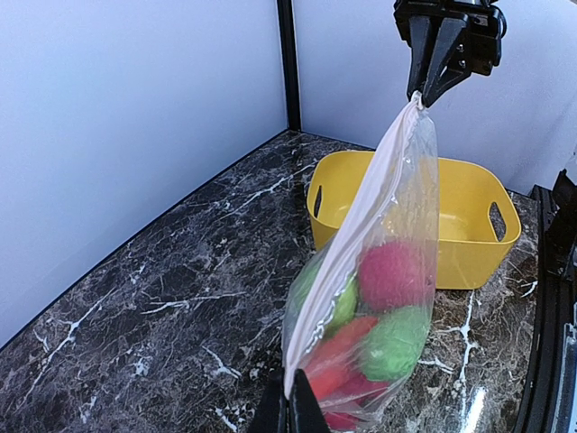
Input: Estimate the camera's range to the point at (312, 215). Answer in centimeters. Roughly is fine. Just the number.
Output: 40
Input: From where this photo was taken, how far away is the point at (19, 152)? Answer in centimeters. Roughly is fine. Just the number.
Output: 36
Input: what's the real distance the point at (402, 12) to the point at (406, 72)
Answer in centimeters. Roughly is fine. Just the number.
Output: 52
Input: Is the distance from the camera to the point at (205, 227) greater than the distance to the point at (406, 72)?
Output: No.
